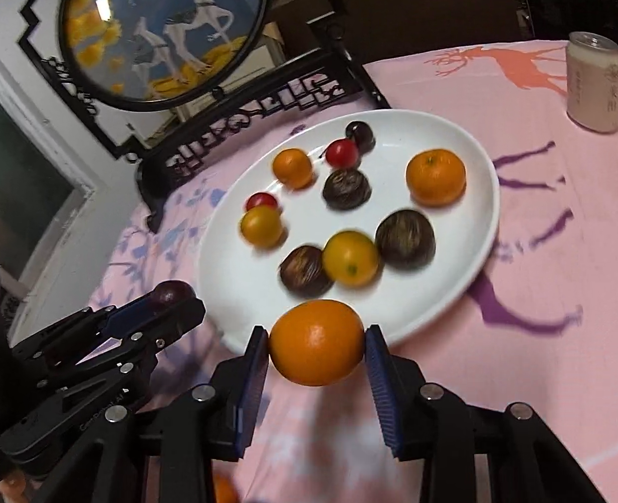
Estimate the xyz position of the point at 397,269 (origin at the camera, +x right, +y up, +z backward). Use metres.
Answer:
(0.059, -0.012, -0.199)

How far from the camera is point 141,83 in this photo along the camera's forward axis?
0.33 meters

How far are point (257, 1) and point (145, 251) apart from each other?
1.261 feet

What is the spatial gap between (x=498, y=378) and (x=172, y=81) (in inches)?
18.39

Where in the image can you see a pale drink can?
(594,81)

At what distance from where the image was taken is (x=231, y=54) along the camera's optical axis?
332mm

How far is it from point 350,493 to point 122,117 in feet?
4.92

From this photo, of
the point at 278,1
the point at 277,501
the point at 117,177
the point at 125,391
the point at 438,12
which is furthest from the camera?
the point at 117,177

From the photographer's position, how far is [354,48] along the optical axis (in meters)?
0.89

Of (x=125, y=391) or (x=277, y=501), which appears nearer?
(x=125, y=391)

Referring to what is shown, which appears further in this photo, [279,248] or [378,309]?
[279,248]

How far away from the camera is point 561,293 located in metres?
0.14

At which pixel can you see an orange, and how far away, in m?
[317,343], 0.109 m

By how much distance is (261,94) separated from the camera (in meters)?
0.38

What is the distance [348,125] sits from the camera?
0.28 metres

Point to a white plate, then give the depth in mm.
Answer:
[473, 211], 187 mm

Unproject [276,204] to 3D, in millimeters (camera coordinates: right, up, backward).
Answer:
(-30, 44, -285)

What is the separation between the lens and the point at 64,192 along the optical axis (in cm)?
101.6

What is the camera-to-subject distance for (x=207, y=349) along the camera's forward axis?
242mm

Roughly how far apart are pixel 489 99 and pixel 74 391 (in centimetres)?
41.8
